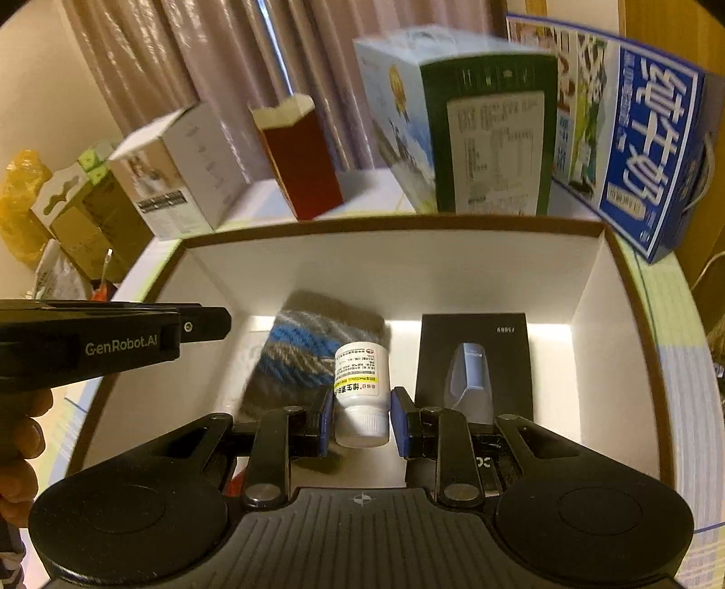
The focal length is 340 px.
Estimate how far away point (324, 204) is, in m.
0.422
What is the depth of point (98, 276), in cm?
91.2
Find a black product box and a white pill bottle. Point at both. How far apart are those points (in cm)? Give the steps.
Black product box: at (471, 363), depth: about 21.6 cm
White pill bottle: at (362, 385), depth: about 13.1 cm
Offset across the image: about 7.2 cm
Depth offset = 21.6 - 13.1 = 8.5 cm
Distance = sqrt(offset across the image^2 + depth offset^2) = sqrt(7.2^2 + 8.5^2) = 11.1 cm
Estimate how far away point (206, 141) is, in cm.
42.8
